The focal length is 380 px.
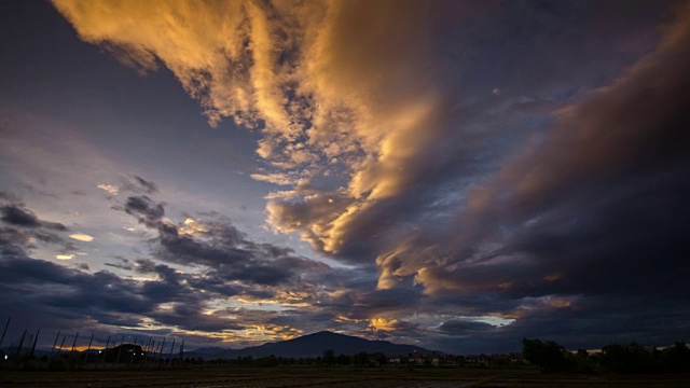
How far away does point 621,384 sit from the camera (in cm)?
6681

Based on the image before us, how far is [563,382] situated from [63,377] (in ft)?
293

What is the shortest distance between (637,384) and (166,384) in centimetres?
7823

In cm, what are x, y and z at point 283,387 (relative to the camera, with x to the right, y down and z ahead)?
(-853, 2664, 5188)

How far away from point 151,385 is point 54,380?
13.8m

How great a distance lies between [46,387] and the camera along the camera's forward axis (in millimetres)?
41125

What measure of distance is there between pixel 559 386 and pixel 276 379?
48.7 meters

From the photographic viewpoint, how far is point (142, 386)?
48.1 m

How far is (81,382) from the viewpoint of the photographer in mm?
50625

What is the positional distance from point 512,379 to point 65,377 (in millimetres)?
82793

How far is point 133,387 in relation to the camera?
45.9 metres

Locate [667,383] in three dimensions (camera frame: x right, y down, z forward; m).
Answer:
(57.19, 33.51, 66.75)

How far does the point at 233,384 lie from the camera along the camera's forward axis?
56.9 metres

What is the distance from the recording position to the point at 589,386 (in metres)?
59.6

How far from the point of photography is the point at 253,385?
54.5 meters

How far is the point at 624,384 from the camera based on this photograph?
66750 millimetres

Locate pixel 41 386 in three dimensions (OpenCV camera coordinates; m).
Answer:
(-34.35, 21.78, 42.66)
